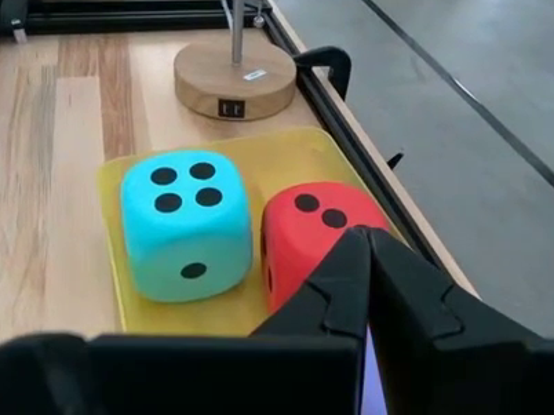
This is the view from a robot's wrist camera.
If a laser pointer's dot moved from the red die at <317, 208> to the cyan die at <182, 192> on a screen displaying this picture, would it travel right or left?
left

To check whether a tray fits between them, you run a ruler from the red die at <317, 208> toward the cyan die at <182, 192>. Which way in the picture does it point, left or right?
left

